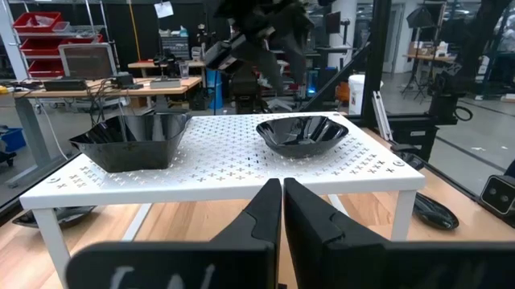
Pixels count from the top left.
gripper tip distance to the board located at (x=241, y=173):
11.6 cm
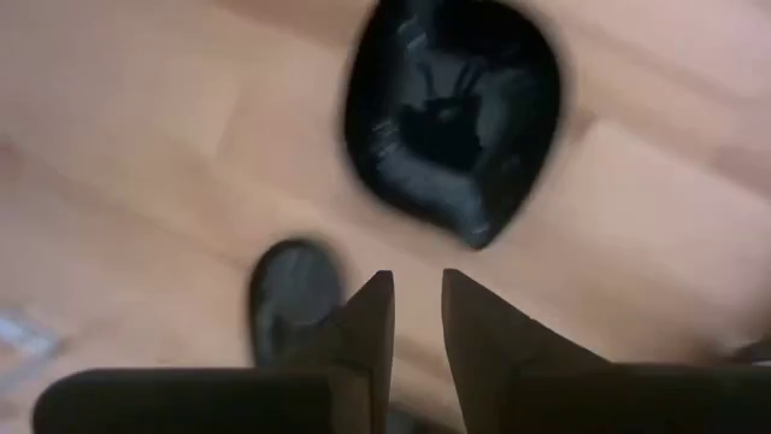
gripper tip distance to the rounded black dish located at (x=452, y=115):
8.7 cm
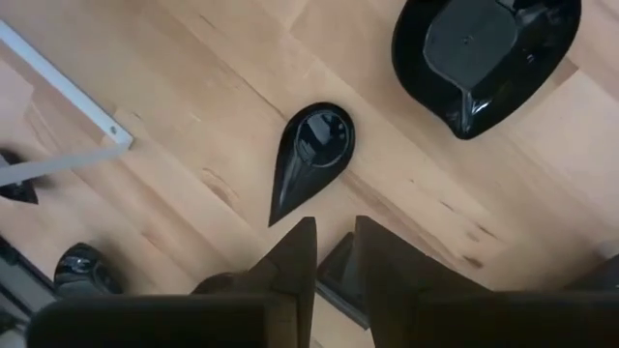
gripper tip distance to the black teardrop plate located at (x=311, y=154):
11.9 cm
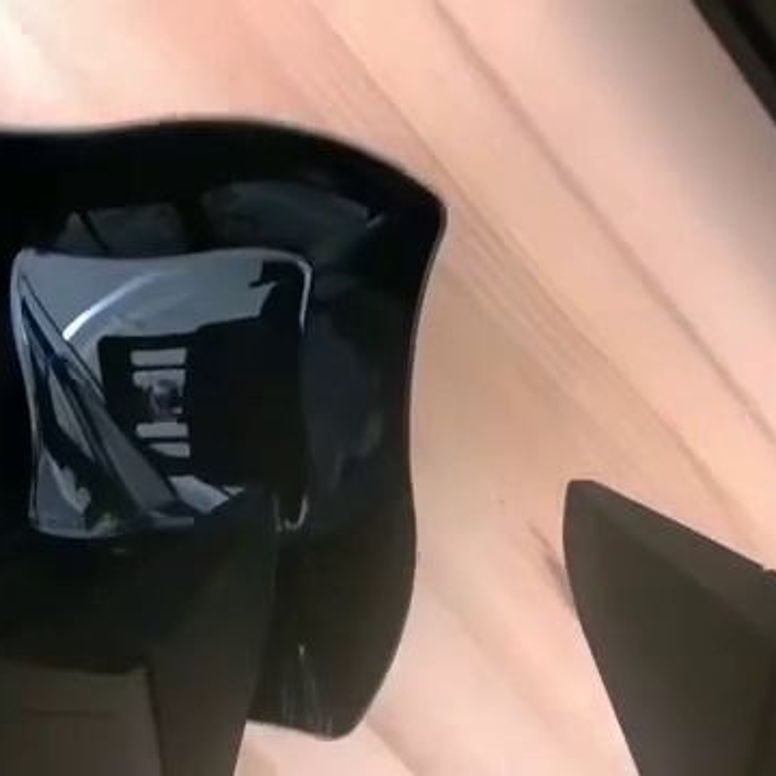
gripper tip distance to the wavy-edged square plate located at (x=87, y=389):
6.8 cm
